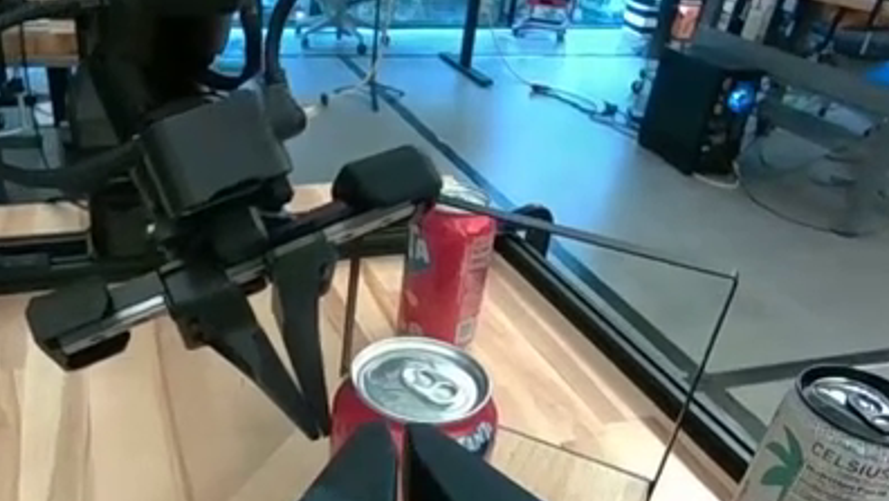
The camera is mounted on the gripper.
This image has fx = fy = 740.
From the fingertips, how far forward (along the gripper axis) is the can at pixel (414,398)? 5.9 inches
Test item: indicate whether the can at pixel (414,398) is located left or right of the gripper. Right
